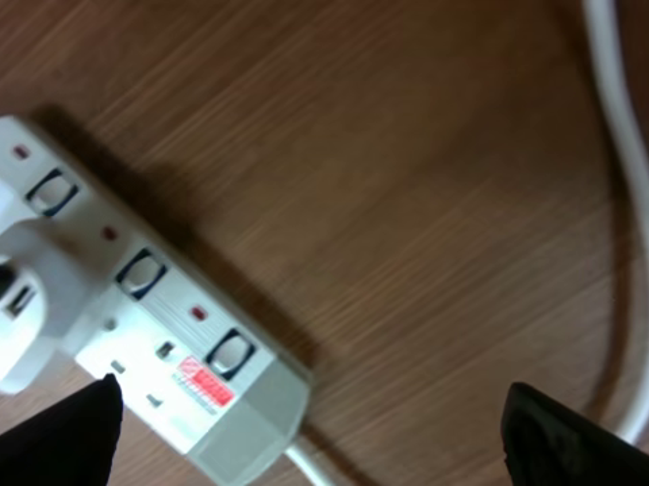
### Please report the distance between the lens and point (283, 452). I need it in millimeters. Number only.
225

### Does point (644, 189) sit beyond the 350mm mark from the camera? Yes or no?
no

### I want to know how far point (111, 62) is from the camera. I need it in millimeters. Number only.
204

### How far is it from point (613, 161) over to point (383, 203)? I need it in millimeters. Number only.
102

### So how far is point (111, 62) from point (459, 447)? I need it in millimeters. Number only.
252

